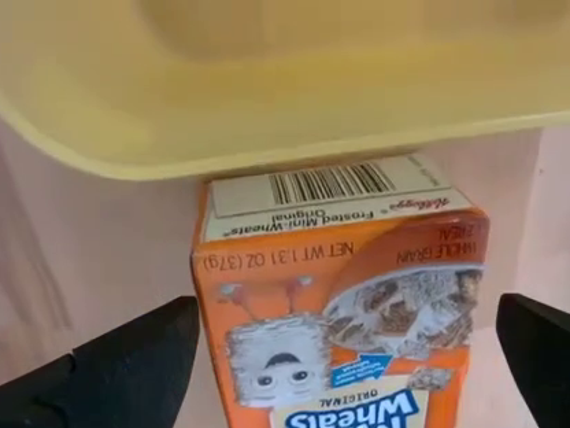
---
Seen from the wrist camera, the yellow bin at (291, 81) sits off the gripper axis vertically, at 54 mm up.
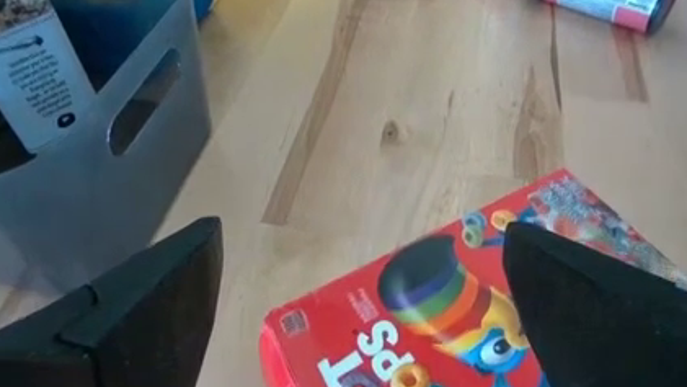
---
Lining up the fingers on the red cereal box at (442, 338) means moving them 26 mm to the right and 49 mm down.
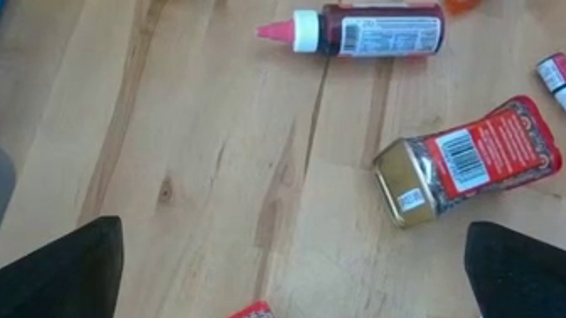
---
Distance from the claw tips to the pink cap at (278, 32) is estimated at 263 mm.
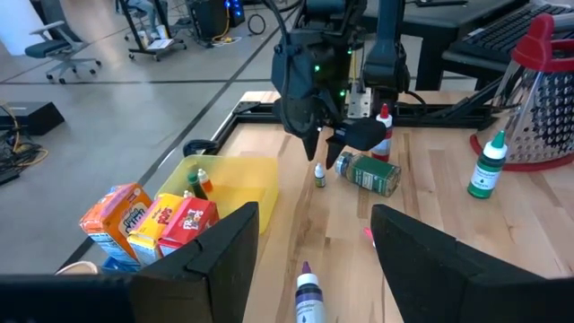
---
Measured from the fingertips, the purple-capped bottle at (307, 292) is 302 mm away.
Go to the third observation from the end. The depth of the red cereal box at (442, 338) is 153 mm.
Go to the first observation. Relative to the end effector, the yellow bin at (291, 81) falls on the left.
